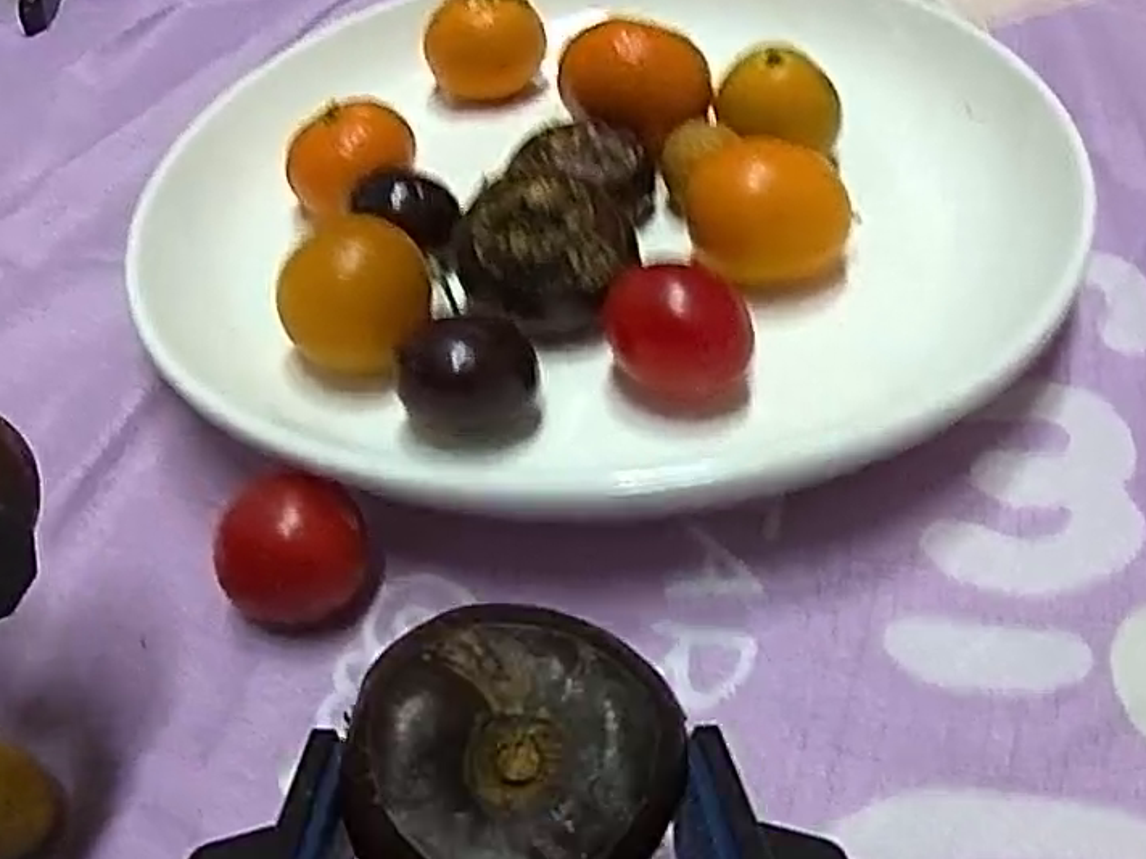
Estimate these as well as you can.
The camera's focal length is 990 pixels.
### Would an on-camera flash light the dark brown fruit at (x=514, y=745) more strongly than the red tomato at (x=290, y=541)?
yes

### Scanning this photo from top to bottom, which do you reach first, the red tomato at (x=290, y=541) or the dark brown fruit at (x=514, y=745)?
the red tomato

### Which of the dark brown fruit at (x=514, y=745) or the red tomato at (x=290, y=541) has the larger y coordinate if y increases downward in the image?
the dark brown fruit

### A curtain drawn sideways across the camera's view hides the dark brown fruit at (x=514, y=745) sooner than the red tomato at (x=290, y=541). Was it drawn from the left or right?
right

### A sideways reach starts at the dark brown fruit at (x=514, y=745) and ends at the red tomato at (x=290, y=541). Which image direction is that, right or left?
left

